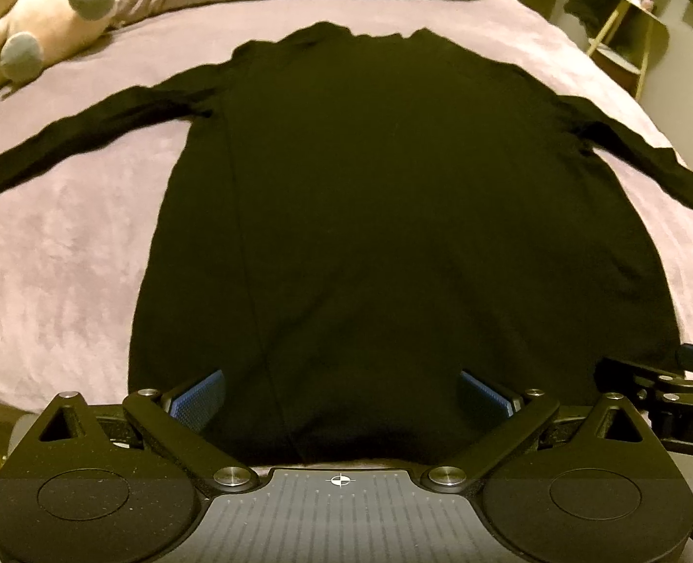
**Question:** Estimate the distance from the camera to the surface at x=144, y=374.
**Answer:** About 19.7 cm.

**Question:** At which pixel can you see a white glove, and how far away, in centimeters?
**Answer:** I can't see the white glove here.

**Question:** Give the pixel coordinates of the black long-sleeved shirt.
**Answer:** x=377, y=214

